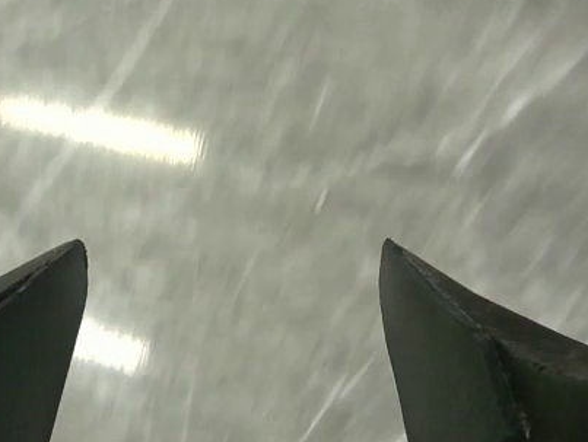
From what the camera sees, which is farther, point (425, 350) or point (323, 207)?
point (323, 207)

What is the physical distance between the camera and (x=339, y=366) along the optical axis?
1.168 ft

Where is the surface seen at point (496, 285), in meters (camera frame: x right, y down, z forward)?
(0.120, 0.038, 0.354)

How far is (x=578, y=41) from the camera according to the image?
1.170 feet

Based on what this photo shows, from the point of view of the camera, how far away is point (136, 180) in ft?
1.190

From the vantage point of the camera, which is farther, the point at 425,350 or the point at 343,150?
the point at 343,150

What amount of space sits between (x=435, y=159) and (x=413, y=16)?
0.092m

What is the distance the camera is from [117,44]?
1.198 feet

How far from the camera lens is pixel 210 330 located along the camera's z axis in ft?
1.178

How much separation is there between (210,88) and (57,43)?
110 millimetres

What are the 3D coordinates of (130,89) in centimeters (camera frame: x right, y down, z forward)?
(-10.7, -8.6, 36.4)

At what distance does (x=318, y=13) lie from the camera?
0.361m

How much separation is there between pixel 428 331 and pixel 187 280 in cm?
26.6

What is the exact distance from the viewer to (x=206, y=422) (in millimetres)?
358

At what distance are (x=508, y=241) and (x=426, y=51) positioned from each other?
0.414ft

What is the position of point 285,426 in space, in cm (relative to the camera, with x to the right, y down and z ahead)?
(-0.6, 12.4, 35.6)

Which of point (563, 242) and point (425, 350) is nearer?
point (425, 350)

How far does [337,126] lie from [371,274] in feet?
0.309

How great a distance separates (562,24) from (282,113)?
18.1 cm

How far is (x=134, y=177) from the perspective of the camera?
1.190 ft

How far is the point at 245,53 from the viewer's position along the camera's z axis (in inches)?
14.26
